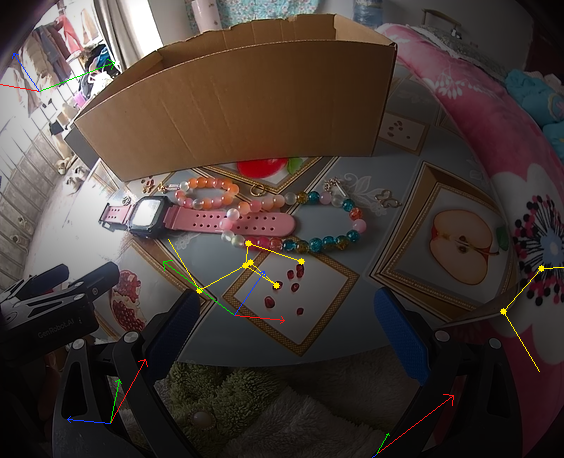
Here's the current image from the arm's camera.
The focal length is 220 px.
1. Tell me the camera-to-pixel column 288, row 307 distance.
126 mm
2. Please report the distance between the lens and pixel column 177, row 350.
76 mm
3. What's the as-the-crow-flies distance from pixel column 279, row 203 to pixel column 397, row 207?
91 mm
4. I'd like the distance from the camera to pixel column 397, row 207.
151 mm
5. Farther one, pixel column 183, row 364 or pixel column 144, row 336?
pixel column 183, row 364
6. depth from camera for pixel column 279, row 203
157 mm
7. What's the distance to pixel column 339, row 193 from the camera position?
158 mm
